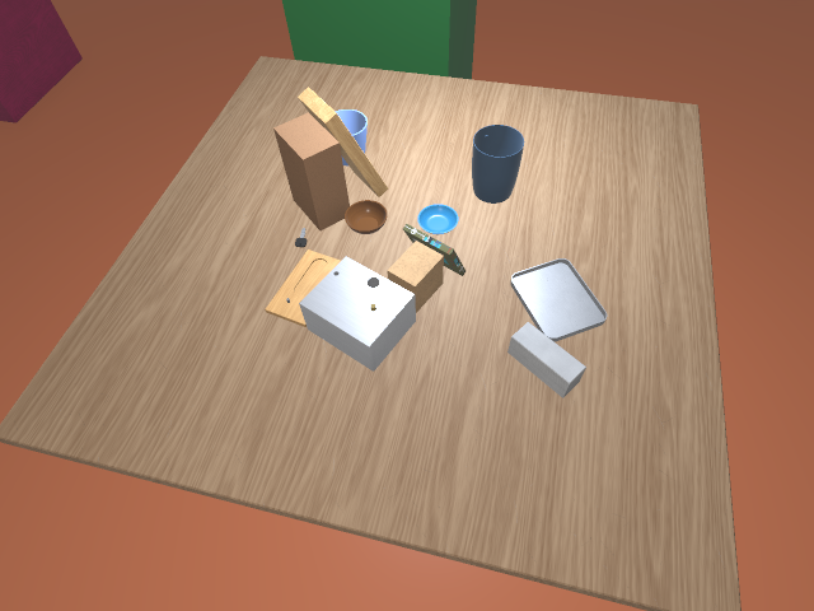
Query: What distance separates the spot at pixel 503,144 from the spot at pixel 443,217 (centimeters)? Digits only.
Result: 18.2
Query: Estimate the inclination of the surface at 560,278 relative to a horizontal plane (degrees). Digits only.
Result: 0
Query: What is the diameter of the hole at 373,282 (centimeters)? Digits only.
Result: 2.0
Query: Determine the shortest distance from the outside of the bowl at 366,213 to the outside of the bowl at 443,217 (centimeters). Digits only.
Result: 5.7
